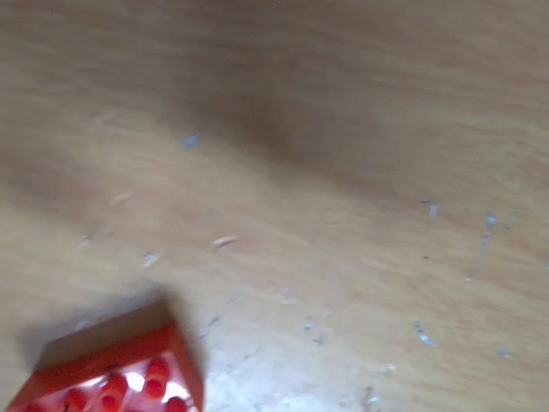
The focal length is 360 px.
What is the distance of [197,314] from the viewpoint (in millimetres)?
133

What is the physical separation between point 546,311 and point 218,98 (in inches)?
5.72

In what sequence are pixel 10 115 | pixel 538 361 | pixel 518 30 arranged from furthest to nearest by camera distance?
pixel 538 361, pixel 518 30, pixel 10 115

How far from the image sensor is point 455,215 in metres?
0.141

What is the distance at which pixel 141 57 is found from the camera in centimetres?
11.2

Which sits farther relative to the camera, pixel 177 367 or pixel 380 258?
pixel 380 258

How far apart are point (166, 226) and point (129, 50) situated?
5.5 centimetres

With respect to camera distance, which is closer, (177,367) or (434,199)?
(177,367)

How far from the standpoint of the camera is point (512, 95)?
136 mm

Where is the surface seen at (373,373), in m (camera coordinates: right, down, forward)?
(0.038, 0.063, 0.150)

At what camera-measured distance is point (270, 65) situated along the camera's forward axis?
0.393ft

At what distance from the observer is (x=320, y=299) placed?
140mm

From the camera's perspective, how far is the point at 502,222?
145 millimetres

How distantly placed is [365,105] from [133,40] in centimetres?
7.7

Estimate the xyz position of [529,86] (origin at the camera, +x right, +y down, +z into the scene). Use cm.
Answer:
(8.1, -3.6, 13.6)

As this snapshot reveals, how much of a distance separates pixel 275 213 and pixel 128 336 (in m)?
0.071

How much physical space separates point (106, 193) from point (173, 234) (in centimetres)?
2.7

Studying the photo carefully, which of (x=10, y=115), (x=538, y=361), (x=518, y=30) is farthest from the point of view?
(x=538, y=361)

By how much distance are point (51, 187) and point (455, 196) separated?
0.462 ft

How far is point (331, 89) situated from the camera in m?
0.125

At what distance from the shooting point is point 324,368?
146 millimetres

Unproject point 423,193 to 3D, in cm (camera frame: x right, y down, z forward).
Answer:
(5.1, -0.3, 13.8)
